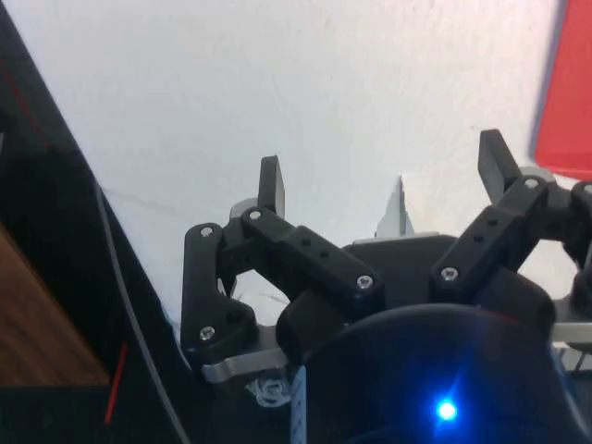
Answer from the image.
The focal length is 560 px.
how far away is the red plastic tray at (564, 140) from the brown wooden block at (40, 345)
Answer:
110.8 cm
